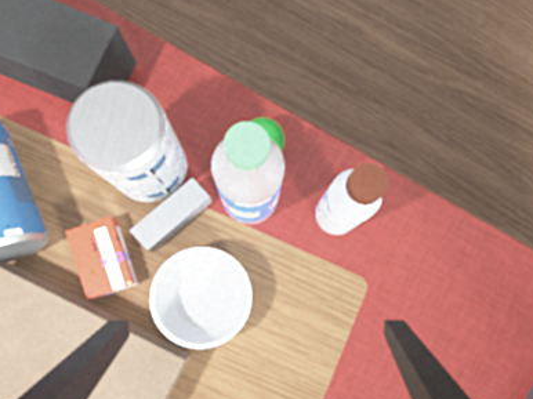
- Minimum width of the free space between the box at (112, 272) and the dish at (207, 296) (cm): 2 cm
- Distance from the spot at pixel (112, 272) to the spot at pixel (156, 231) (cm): 6 cm
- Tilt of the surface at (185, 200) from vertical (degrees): 90°
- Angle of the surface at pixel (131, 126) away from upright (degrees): 90°
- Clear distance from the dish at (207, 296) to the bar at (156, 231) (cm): 2 cm
